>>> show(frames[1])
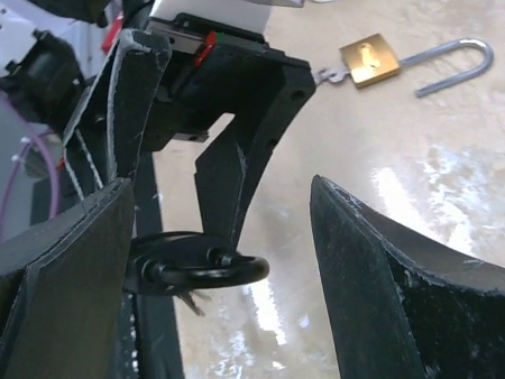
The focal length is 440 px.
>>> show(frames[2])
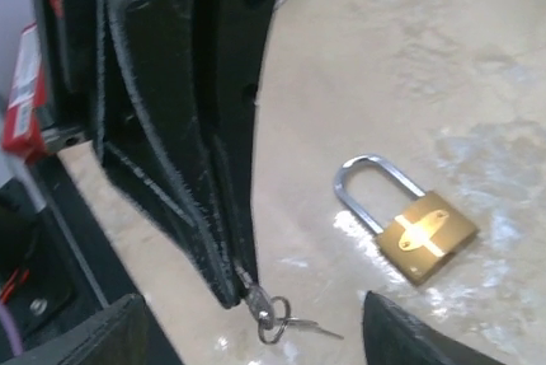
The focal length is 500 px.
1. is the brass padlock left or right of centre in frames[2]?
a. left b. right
b. right
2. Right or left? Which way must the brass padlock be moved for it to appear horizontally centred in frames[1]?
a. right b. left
b. left
